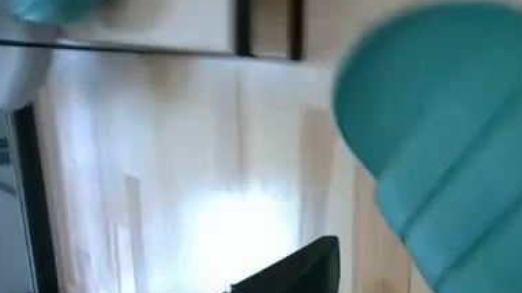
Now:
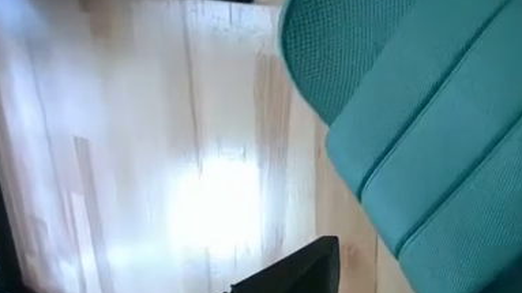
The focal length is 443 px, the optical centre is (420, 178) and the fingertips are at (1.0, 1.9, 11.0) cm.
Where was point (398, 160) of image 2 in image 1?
[437, 209]
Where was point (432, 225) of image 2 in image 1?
[469, 264]
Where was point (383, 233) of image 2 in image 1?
[423, 271]
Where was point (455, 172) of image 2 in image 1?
[487, 221]
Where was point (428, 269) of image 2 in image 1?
out of view
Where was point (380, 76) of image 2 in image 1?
[420, 138]
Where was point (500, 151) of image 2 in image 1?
out of view
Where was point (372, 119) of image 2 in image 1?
[413, 173]
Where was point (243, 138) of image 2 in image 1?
[286, 180]
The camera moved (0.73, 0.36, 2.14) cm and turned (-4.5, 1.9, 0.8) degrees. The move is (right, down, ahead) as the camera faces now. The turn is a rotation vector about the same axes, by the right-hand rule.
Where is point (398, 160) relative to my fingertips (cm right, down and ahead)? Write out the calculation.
In image 1: (437, 209)
Lens distortion: small
Without the rotation = (437, 209) rotated by (4.5, -1.9, -0.8) degrees = (422, 174)
Parallax in x = 422 − 398 = 24 px
Pixels from centre = 422 − 420 = 2 px
Depth = (focal length × move right − pixels from centre × move ahead) / parallax = (443 × 0.73 − 2 × 2.14) / 24 = (323.39 − 4.28) / 24 = 319.11 / 24 = 13.3 cm
Right of the camera = (x − centre x) × depth / focal length = (398 − 420) × 13.3 / 443 = -0.7 cm
Down from the camera = (y − centre y) × depth / focal length = (160 − 178) × 13.3 / 443 = -0.5 cm
Offset = (right, down, depth) − fingertips = (-0.7, -0.5, 13.3) − (1.0, 1.9, 11.0) = (-1.7, -2.4, 2.3) cm
Between the fingers? no
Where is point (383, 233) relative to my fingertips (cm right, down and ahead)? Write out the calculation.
In image 1: (423, 271)
Lens distortion: small
Without the rotation = (423, 271) rotated by (4.5, -1.9, -0.8) degrees = (409, 235)
Parallax in x = 409 − 383 = 26 px
Pixels from centre = 409 − 420 = -11 px
Depth = (focal length × move right − pixels from centre × move ahead) / parallax = (443 × 0.73 − (-11) × 2.14) / 26 = (323.39 − (-23.54)) / 26 = 346.93 / 26 = 13.3 cm
Right of the camera = (x − centre x) × depth / focal length = (383 − 420) × 13.3 / 443 = -1.1 cm
Down from the camera = (y − centre y) × depth / focal length = (233 − 178) × 13.3 / 443 = 1.7 cm
Offset = (right, down, depth) − fingertips = (-1.1, 1.7, 13.3) − (1.0, 1.9, 11.0) = (-2.1, -0.2, 2.3) cm
Between the fingers? no
